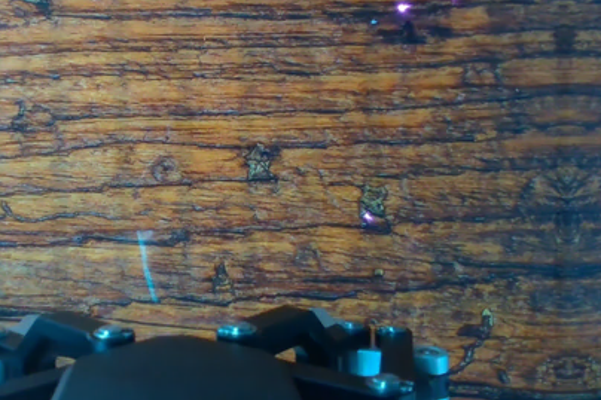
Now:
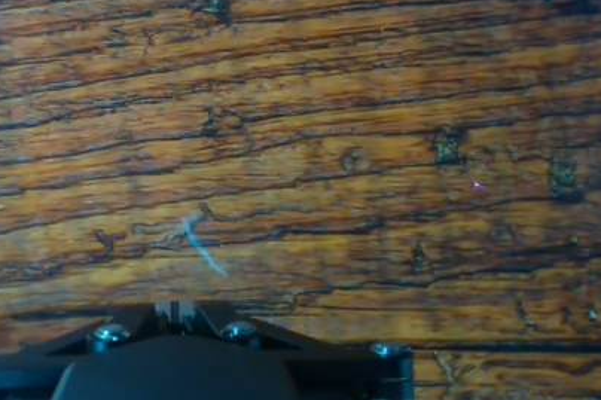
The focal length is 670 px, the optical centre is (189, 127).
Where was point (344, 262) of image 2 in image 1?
[145, 274]
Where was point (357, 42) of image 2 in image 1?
[179, 49]
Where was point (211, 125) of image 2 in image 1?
[21, 120]
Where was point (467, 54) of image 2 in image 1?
[287, 72]
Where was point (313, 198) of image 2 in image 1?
[119, 205]
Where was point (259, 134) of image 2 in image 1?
[70, 134]
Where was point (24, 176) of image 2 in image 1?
out of view
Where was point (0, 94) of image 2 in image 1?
out of view
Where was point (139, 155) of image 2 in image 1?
out of view
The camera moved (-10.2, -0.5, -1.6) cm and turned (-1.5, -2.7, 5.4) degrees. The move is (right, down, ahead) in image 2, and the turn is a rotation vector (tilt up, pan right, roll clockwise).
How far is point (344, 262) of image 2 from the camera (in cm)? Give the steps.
Same point in image 1: (145, 274)
Lens distortion: small
Without the rotation = (145, 274) rotated by (1.5, 2.7, -5.4) degrees = (190, 258)
Parallax in x = 190 - 344 = -154 px
Pixels from centre = 190 - 189 = 1 px
Depth = (focal length * move right - pixels from centre * move ahead) / parallax = (670 * (-10.2) - 1 * (-1.6)) / (-154) = (-6834 - (-1.6)) / (-154) = -6832.4 / (-154) = 44.4 cm
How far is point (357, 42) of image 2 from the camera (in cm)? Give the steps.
Same point in image 1: (179, 49)
Lens distortion: small
Without the rotation = (179, 49) rotated by (1.5, 2.7, -5.4) degrees = (202, 31)
Parallax in x = 202 - 357 = -155 px
Pixels from centre = 202 - 189 = 13 px
Depth = (focal length * move right - pixels from centre * move ahead) / parallax = (670 * (-10.2) - 13 * (-1.6)) / (-155) = (-6834 - (-20.8)) / (-155) = -6813.2 / (-155) = 44.0 cm
